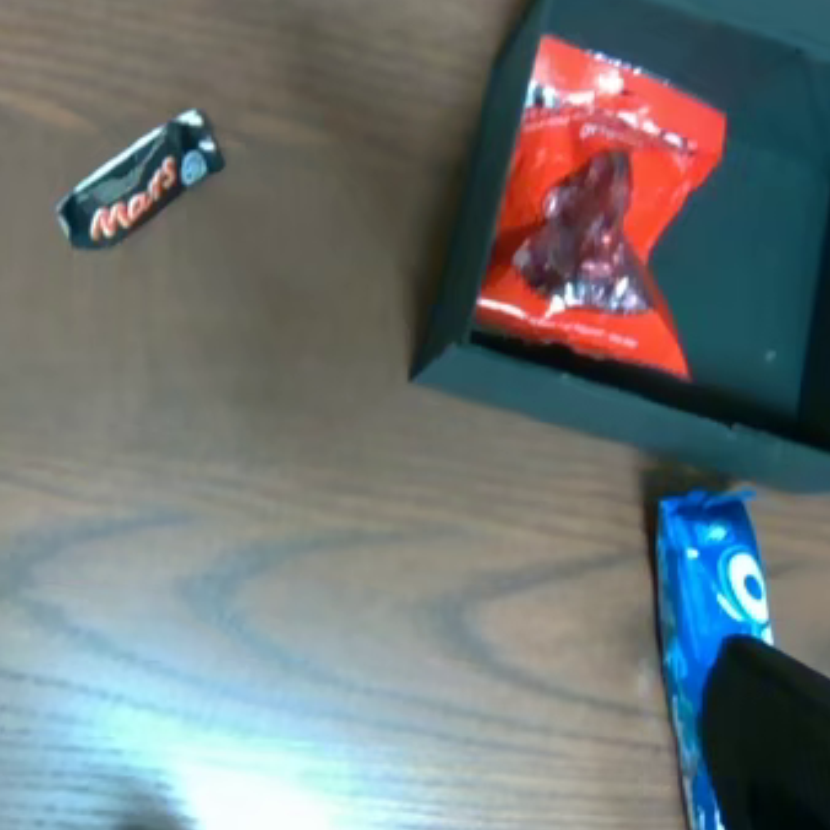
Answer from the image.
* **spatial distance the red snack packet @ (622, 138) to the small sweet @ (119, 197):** 233 millimetres
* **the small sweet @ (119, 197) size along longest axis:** 83 millimetres
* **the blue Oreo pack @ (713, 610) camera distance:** 345 millimetres
